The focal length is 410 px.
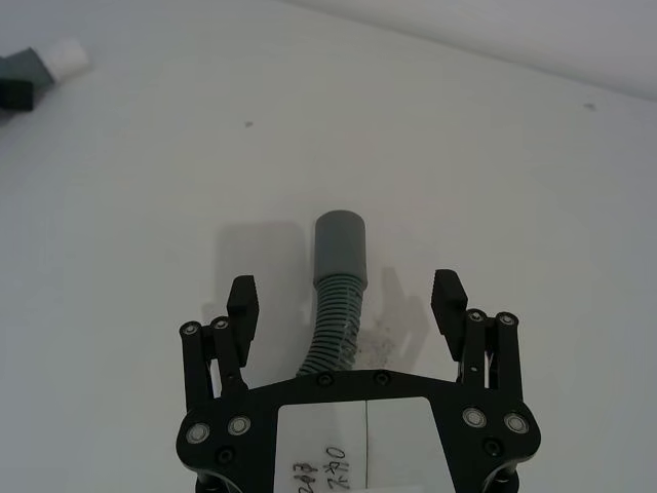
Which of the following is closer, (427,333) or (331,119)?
(427,333)

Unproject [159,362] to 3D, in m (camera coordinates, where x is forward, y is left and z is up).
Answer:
(0.209, 0.089, -0.060)

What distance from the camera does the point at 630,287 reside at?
258 mm

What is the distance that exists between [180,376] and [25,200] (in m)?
0.154

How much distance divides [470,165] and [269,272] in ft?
0.549

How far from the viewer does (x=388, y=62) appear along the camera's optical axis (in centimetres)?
34.9

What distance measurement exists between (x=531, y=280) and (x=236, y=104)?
0.243m

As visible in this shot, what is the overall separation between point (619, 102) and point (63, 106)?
0.453 m

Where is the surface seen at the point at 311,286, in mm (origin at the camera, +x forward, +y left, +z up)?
(237, 11, -23)

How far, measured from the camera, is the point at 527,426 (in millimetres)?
106

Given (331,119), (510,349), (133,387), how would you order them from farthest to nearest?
1. (331,119)
2. (133,387)
3. (510,349)

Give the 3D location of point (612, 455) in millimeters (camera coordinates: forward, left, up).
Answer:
(205, -144, -107)

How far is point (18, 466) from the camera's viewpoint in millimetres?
181

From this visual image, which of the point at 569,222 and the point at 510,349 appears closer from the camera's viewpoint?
the point at 510,349

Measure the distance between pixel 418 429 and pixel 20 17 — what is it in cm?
43.3

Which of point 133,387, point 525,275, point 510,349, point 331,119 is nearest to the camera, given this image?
point 510,349

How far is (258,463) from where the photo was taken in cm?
9.8

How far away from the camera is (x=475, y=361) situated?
13.8 centimetres

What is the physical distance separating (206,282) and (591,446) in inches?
8.82

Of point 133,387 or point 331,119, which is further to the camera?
point 331,119

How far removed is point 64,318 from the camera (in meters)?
0.216

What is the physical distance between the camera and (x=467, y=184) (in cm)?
28.7

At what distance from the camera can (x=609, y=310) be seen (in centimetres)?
24.8
